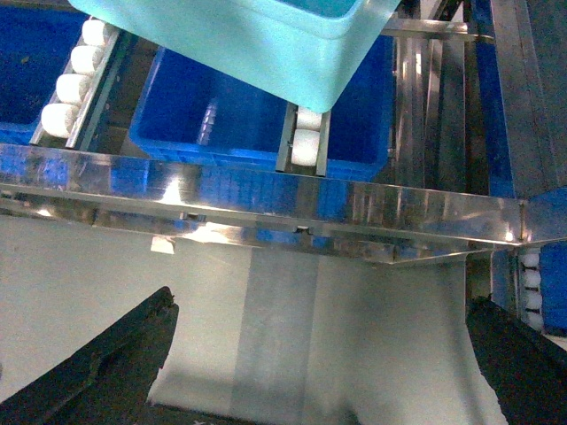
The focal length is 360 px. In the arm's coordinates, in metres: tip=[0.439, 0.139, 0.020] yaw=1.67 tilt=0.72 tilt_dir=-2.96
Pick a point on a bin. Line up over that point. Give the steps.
Bin: pixel (258, 45)
Where the gripper would land: (316, 289)
Error right in the picture ≈ -0.043 m
Error up in the picture ≈ 0.180 m
Picture right, in the arm's axes = (cos(yaw), sin(yaw)) = (cos(1.67), sin(1.67)) = (-0.099, 0.995)
Picture up, in the arm's axes = (-sin(yaw), cos(yaw)) = (-0.995, -0.099)
Move = error right × picture right + error up × picture up = -0.043 × (-0.099, 0.995) + 0.180 × (-0.995, -0.099) = (-0.175, -0.061) m
Goal = tip + move = (0.439, 0.139) + (-0.175, -0.061) = (0.264, 0.078) m
Distance to move = √((-0.175)² + (-0.061)²) = 0.185 m
Lined up before the move (within 0.02 m)? 0.185 ≥ 0.02, so no
